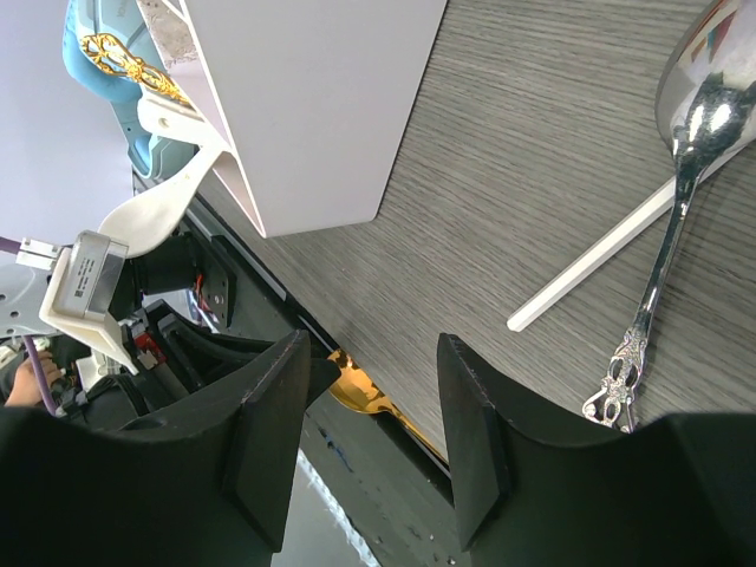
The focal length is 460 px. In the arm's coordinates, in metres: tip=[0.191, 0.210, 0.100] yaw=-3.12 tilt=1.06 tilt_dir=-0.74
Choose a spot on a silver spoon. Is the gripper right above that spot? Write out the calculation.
Silver spoon: pixel (706, 85)
Where the gripper would land: (526, 298)
Error right in the image ≈ 0.060 m
Error up in the image ≈ 0.078 m
Image right, in the arm's axes = (cos(yaw), sin(yaw)) = (cos(-3.12), sin(-3.12)) = (-1.000, -0.022)
Image up, in the arm's axes = (-sin(yaw), cos(yaw)) = (0.022, -1.000)
Move = error right × image right + error up × image up = 0.060 × (-1.000, -0.022) + 0.078 × (0.022, -1.000) = (-0.058, -0.079) m
New position = tip + move = (0.191, 0.210) + (-0.058, -0.079) = (0.133, 0.131) m
Distance to move = √((-0.058)² + (-0.079)²) = 0.098 m
Lined up (within 0.02 m)? 0.098 ≥ 0.02, so no
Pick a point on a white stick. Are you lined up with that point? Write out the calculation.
White stick: pixel (657, 203)
Where the gripper would land: (526, 298)
Error right in the image ≈ 0.048 m
Error up in the image ≈ 0.043 m
Image right, in the arm's axes = (cos(yaw), sin(yaw)) = (cos(-3.12), sin(-3.12)) = (-1.000, -0.022)
Image up, in the arm's axes = (-sin(yaw), cos(yaw)) = (0.022, -1.000)
Move = error right × image right + error up × image up = 0.048 × (-1.000, -0.022) + 0.043 × (0.022, -1.000) = (-0.047, -0.044) m
New position = tip + move = (0.191, 0.210) + (-0.047, -0.044) = (0.144, 0.166) m
Distance to move = √((-0.047)² + (-0.044)²) = 0.064 m
Lined up (within 0.02 m)? 0.064 ≥ 0.02, so no
